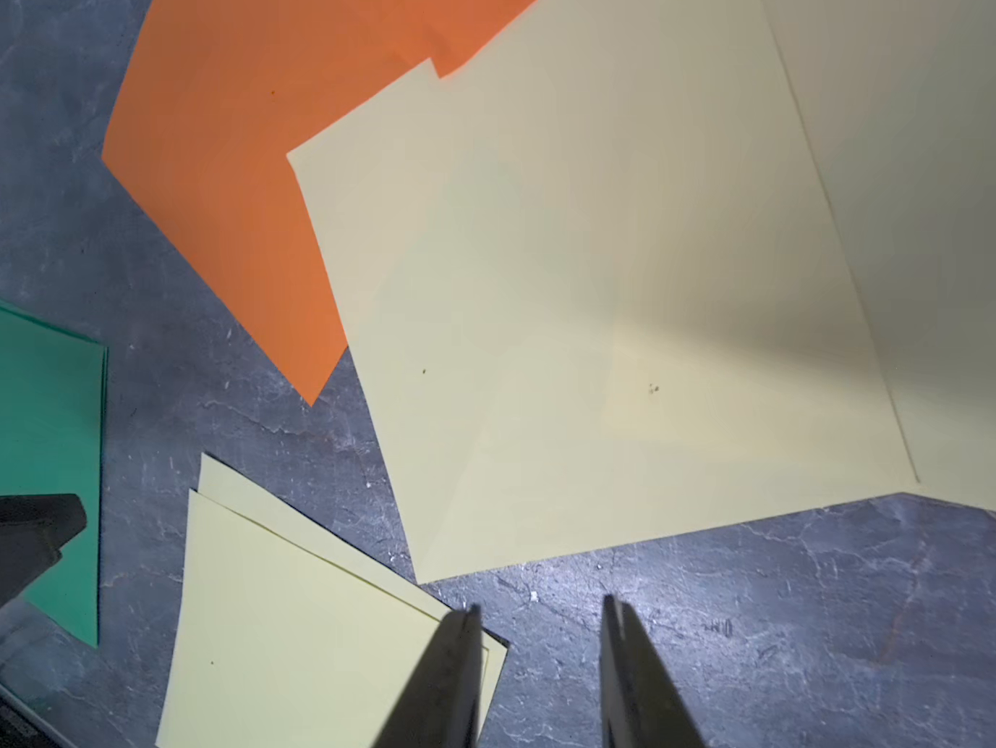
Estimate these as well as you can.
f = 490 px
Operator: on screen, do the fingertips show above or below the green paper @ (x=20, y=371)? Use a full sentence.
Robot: In the image, the fingertips are below the green paper @ (x=20, y=371).
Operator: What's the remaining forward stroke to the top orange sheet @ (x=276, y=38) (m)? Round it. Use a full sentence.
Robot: Moving straight along its axis, the tool tip reaches the level of the top orange sheet @ (x=276, y=38) after 0.20 metres.
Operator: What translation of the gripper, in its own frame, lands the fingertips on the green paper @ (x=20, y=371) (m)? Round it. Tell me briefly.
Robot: It's 0.34 metres left, 0.05 metres down and 0.22 metres forward.
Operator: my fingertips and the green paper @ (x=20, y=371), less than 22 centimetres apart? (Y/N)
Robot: N
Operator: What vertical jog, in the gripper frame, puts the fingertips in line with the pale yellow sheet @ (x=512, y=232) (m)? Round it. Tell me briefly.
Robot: It's 0.05 metres up.
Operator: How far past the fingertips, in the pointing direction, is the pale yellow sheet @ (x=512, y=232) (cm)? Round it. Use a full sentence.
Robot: Moving straight along its axis, the tool tip reaches the level of the pale yellow sheet @ (x=512, y=232) after 13 centimetres.
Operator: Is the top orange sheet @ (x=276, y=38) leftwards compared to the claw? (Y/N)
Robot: Y
